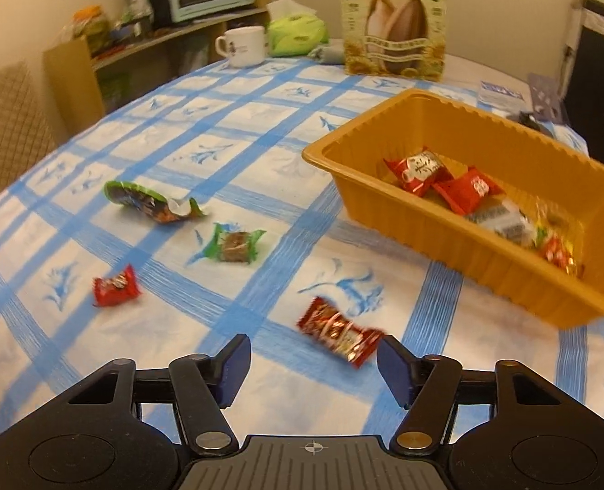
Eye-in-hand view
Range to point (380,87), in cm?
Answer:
53.6 cm
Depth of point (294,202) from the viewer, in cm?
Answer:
31.8 cm
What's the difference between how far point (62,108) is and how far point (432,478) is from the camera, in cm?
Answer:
96.0 cm
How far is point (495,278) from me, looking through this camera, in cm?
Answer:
21.8 cm
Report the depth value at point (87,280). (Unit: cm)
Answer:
26.2 cm
